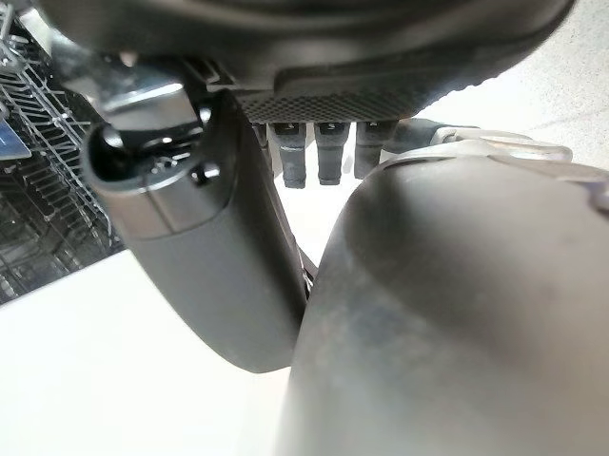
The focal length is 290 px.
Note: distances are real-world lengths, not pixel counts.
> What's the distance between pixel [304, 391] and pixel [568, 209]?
100 mm
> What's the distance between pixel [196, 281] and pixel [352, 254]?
46 mm
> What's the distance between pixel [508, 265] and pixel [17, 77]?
874 mm
